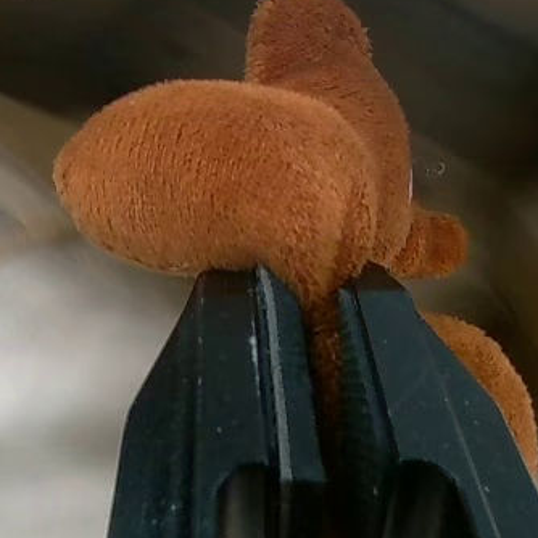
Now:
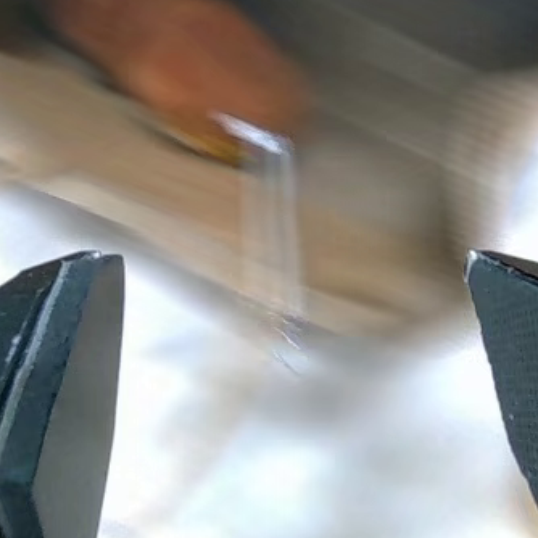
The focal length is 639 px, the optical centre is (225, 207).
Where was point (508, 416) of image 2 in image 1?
on the gripper
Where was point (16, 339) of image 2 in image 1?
on the gripper
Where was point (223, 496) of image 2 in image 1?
out of view
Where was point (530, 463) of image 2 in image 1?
on the gripper
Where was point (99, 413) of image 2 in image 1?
on the gripper
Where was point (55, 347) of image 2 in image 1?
on the gripper
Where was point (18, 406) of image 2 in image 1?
on the gripper
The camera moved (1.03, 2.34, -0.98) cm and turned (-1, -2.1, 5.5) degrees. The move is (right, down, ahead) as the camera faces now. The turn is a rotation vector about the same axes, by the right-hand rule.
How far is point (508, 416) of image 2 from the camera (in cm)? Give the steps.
Match in image 1: it moves with the camera, so can't triangulate
Depth by eye ≈ 9.1 cm
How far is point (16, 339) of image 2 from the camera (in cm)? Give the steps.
Match in image 1: it moves with the camera, so can't triangulate
Depth by eye ≈ 6.8 cm
